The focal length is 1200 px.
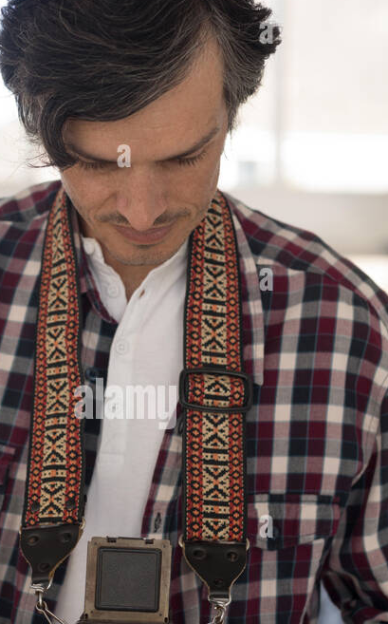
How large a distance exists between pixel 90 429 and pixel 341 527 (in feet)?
0.87

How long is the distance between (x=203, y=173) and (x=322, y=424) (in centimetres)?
26

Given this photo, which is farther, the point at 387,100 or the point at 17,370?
the point at 387,100

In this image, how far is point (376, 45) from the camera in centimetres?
845

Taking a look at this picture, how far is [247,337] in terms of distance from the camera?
3.88 feet

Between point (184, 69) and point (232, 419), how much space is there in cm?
32

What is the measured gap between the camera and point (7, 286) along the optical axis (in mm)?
1215

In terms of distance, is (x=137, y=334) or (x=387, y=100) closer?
(x=137, y=334)

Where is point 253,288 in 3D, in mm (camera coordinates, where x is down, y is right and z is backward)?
(-23, 59, -1202)

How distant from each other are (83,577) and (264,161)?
25.8 ft

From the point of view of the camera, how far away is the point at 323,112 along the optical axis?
28.8 feet

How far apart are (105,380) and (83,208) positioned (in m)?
0.18

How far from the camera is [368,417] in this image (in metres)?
1.15

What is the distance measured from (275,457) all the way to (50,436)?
0.22 meters

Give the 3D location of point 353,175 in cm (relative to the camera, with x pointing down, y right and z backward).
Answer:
(-92, 108, -843)

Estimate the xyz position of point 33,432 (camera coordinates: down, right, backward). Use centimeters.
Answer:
(11, -15, -113)

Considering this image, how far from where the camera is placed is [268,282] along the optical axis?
47.6 inches

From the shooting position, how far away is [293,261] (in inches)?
47.7

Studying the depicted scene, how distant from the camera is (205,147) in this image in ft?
3.56

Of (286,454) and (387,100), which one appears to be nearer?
(286,454)

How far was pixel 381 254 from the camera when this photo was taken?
8146mm
